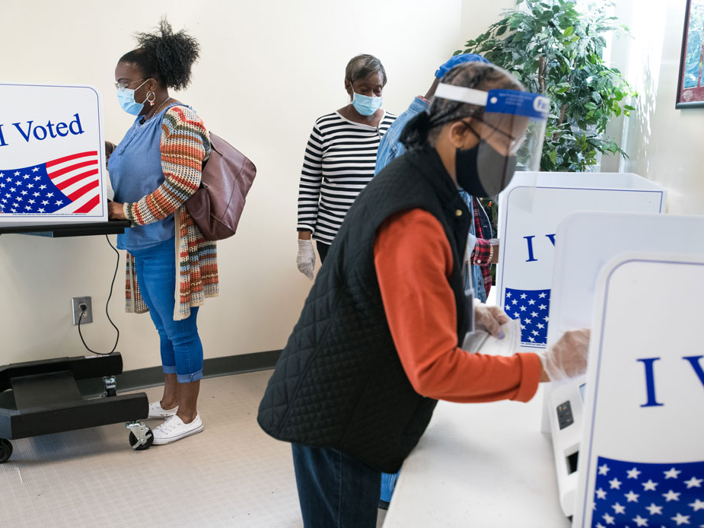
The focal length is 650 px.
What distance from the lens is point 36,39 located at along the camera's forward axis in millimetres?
2622

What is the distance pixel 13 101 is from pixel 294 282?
168cm

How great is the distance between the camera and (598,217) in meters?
1.12

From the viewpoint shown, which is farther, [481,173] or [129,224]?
[129,224]

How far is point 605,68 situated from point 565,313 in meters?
2.25

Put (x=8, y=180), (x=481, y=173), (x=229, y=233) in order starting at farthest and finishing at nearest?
(x=229, y=233) > (x=8, y=180) > (x=481, y=173)

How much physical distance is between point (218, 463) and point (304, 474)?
1404mm

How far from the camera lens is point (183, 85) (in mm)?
2470

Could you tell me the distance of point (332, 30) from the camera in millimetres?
3218

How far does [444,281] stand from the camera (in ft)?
2.84

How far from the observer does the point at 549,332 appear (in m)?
1.18

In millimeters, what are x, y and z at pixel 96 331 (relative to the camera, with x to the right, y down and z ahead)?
(-1165, 307, 2941)

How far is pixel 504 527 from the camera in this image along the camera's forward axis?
93cm

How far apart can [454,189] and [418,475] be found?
460mm

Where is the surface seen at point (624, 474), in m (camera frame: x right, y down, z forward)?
(0.35, 0.27, 0.85)

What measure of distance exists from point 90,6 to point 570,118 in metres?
2.21

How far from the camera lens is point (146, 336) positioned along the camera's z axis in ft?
10.0

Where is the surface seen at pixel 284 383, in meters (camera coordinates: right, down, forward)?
(-0.11, 0.19, 1.06)

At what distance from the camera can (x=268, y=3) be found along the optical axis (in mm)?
3055

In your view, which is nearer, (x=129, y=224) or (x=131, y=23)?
(x=129, y=224)

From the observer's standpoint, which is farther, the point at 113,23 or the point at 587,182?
the point at 113,23

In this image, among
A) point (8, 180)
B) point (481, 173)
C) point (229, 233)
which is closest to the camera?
point (481, 173)

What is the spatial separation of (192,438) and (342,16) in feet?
6.95
